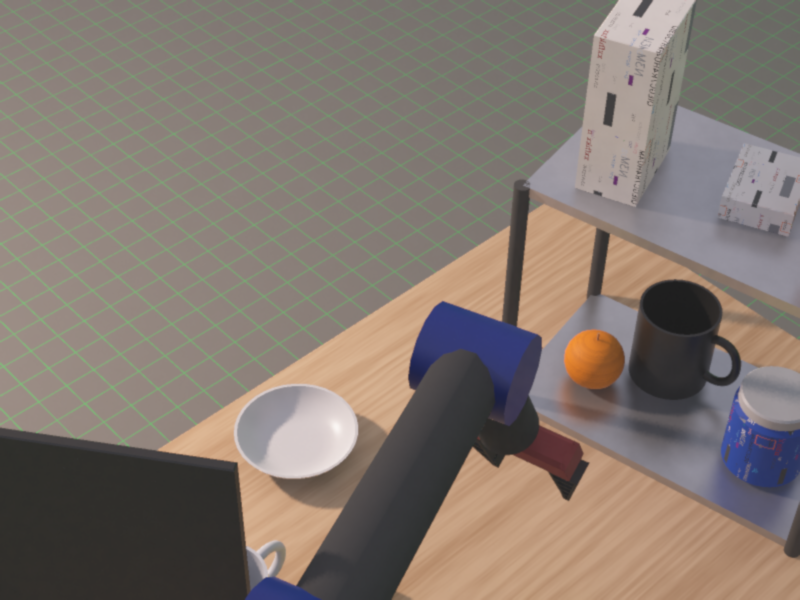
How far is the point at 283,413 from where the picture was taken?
1.54m

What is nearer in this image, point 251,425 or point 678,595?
point 678,595

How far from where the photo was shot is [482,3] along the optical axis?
128.69 inches

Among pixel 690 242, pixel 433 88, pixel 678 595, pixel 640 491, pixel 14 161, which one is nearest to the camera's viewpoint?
pixel 690 242

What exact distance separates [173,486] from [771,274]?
604 mm

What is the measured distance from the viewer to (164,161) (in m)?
2.85

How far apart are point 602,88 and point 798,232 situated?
0.748 feet

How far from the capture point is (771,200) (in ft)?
4.28

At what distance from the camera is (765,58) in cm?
312.8

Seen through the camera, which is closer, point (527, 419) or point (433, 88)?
point (527, 419)

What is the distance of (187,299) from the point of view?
2.57 m

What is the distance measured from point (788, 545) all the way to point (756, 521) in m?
0.04

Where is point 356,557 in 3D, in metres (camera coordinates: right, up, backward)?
(-0.027, -0.160, -0.897)

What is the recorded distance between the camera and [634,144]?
4.234ft

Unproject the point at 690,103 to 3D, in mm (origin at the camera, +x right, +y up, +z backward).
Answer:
(606, 410, -3006)

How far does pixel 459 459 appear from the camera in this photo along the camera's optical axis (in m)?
1.01

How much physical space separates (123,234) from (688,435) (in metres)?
1.45
